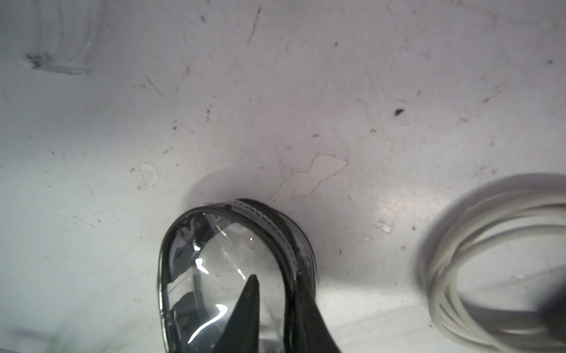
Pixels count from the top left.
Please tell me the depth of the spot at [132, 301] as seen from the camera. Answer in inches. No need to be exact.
6
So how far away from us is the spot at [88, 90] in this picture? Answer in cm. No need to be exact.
10
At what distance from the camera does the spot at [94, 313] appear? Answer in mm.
164
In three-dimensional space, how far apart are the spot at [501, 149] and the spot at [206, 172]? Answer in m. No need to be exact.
0.12
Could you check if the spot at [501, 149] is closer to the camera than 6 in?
yes
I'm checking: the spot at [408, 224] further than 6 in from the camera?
no
